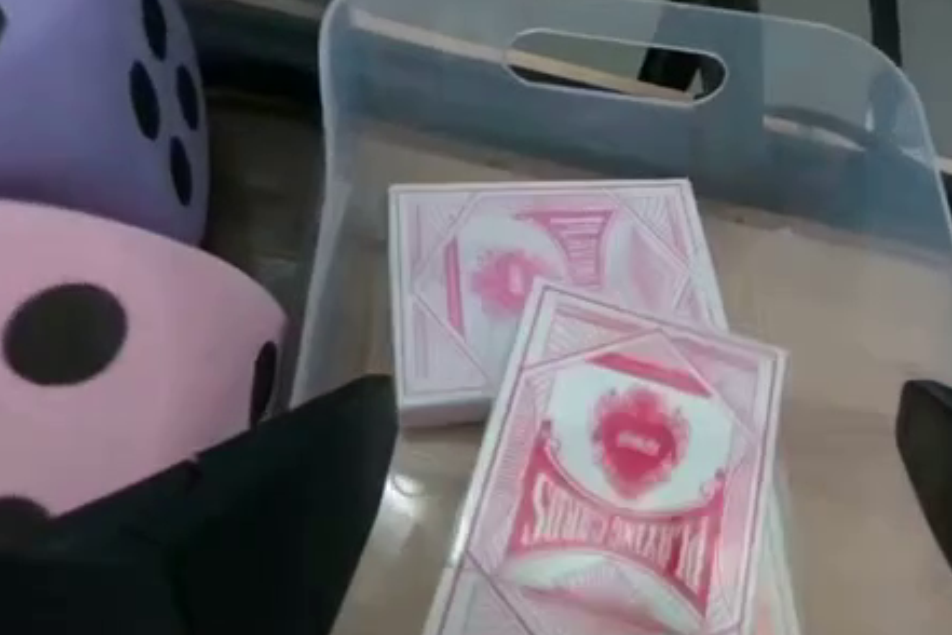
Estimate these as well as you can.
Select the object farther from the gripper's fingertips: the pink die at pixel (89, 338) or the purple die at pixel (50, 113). the purple die
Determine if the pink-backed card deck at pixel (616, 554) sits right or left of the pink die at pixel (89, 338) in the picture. right
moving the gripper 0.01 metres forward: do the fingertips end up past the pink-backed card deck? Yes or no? no
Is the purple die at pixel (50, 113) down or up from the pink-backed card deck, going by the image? up
